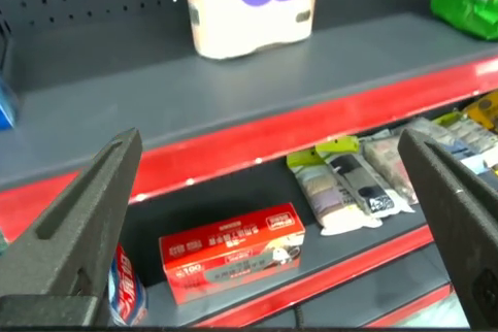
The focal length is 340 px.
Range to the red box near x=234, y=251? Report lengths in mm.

Roughly 550 millimeters from the viewpoint.

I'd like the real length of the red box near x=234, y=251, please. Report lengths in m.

0.238 meters or so.

